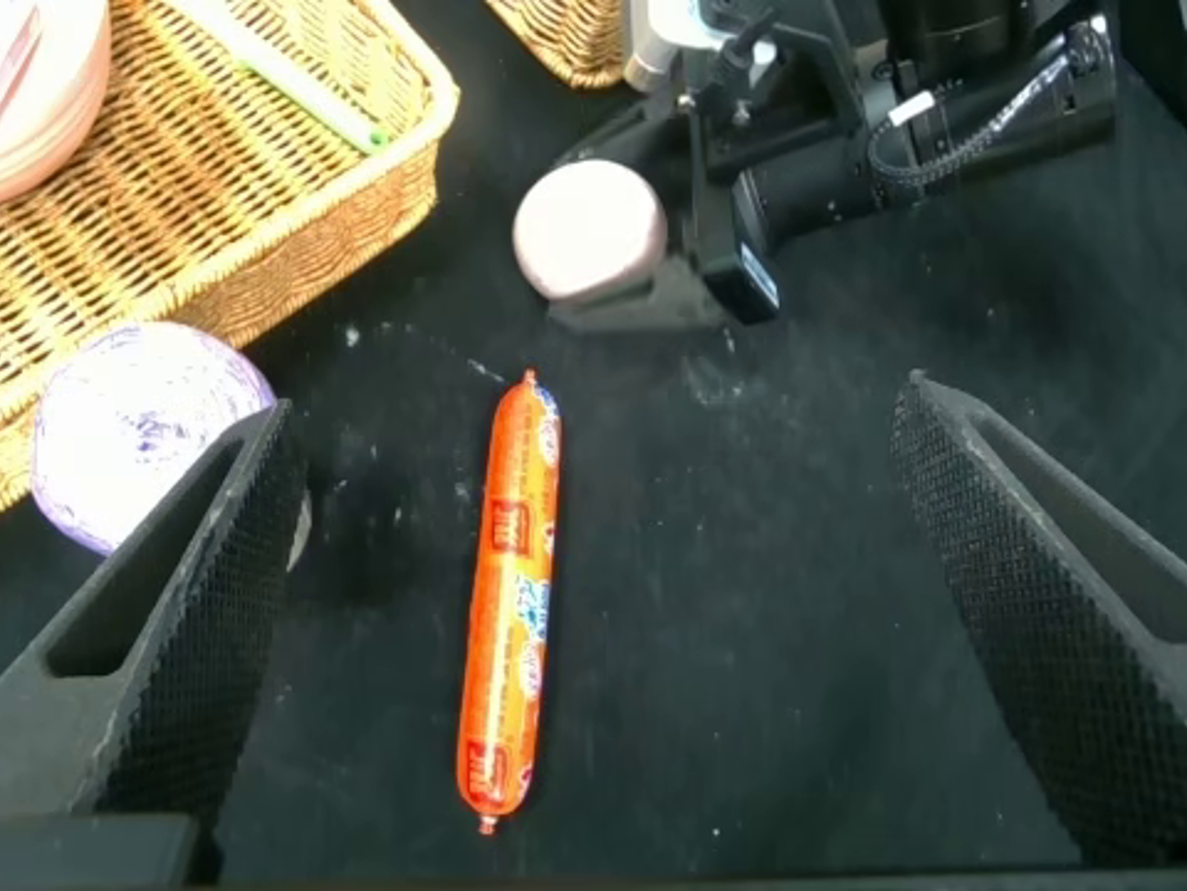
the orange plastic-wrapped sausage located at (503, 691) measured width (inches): 1.1
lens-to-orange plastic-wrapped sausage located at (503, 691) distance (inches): 11.5
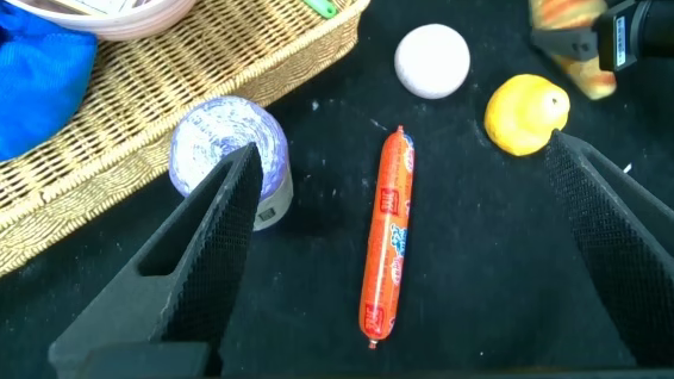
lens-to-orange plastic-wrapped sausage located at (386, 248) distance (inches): 11.7
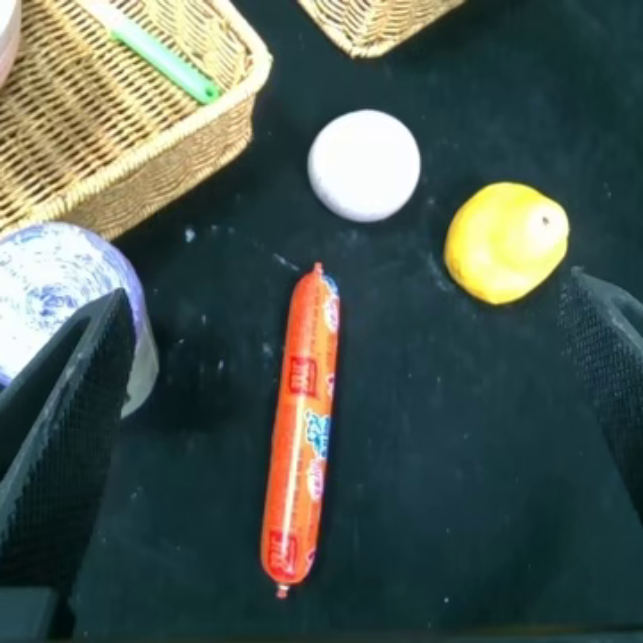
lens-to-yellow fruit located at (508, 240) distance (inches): 12.7
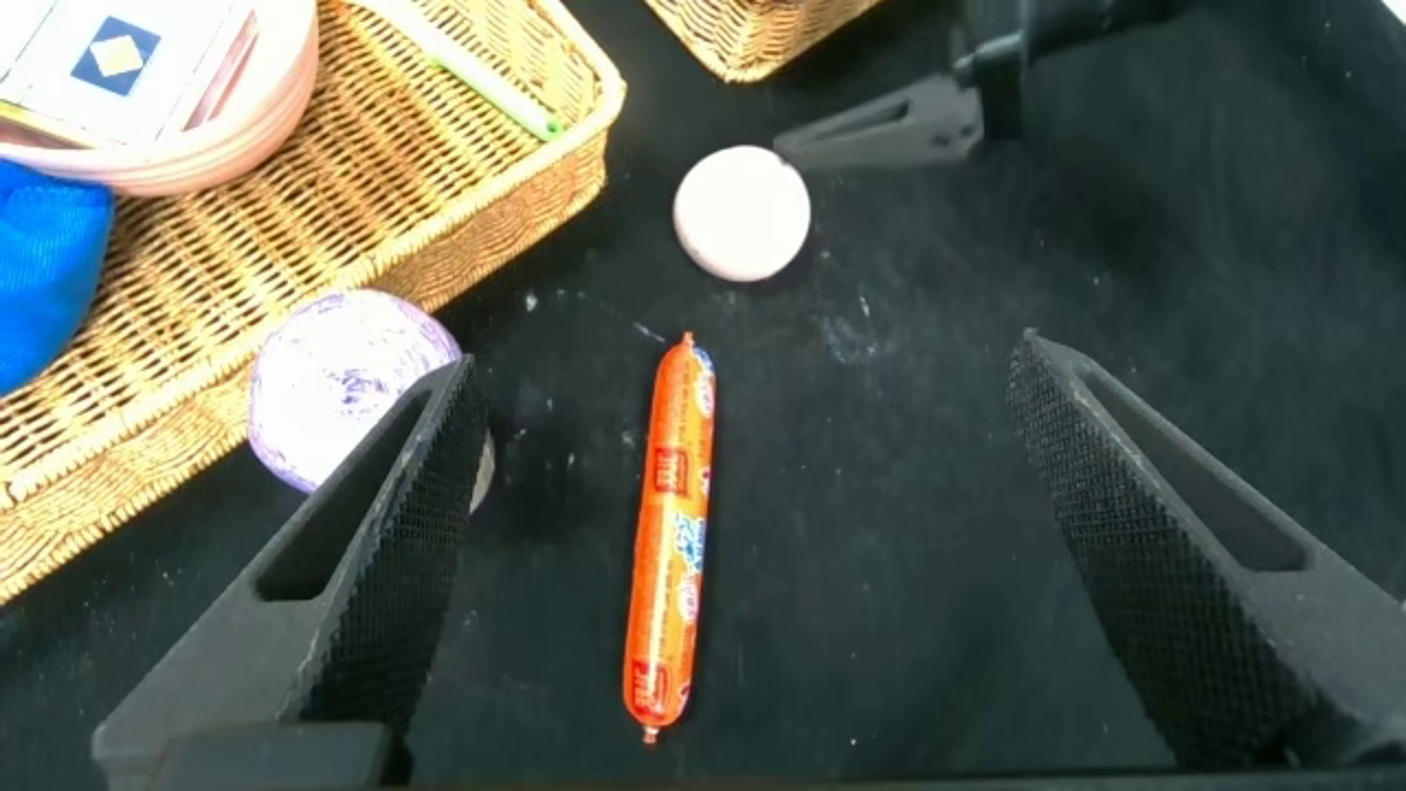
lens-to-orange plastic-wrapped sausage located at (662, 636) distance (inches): 11.4
